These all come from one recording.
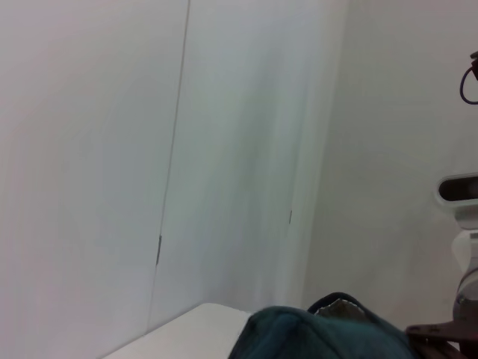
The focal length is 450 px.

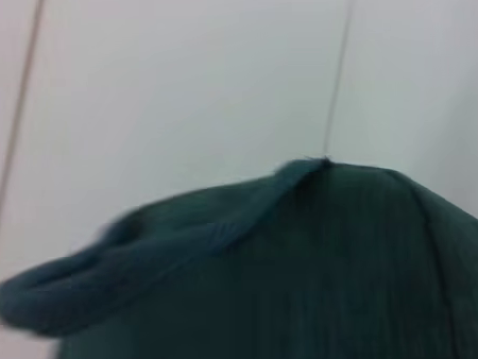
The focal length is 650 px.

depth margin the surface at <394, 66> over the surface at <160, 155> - 1 ft
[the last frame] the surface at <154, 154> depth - 2 ft
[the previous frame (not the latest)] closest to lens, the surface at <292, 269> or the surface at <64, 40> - The surface at <64, 40>
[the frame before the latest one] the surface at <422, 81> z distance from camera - 5 ft
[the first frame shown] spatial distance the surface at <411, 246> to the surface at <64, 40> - 5 ft
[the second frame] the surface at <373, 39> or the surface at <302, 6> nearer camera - The surface at <302, 6>
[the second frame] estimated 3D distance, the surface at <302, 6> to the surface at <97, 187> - 1 ft
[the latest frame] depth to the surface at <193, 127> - 2 ft
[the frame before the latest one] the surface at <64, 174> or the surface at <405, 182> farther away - The surface at <405, 182>
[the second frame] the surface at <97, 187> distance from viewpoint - 2 ft
